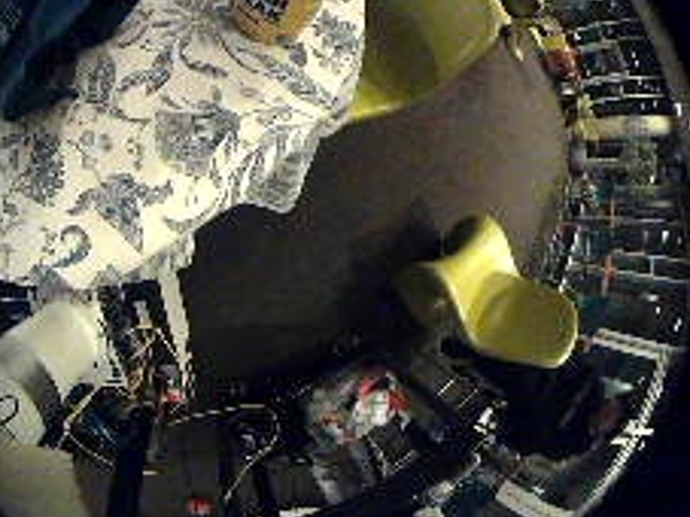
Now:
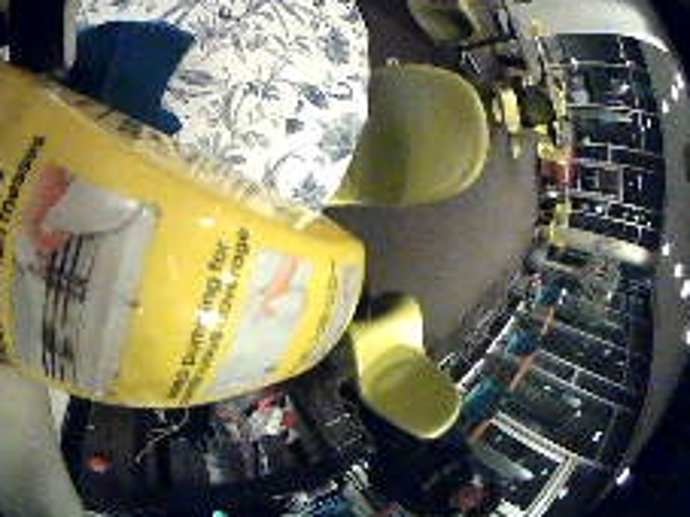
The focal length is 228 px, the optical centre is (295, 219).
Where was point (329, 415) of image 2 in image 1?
[441, 380]
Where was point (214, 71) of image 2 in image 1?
out of view
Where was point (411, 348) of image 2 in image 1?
[507, 273]
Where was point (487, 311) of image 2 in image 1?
[554, 227]
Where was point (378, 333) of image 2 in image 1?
[467, 267]
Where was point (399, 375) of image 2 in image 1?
[505, 304]
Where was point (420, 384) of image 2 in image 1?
[530, 307]
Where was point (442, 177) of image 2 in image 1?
[465, 41]
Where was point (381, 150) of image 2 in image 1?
[394, 42]
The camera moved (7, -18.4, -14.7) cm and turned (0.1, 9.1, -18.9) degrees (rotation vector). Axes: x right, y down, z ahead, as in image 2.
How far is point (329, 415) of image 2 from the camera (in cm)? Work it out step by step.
Match in image 1: (441, 380)
Lens distortion: too large to triangulate
Estimated depth ≈ 141.1 cm
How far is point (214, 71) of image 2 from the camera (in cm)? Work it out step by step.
Match in image 1: out of view, so can't triangulate
Estimated depth ≈ 31.3 cm
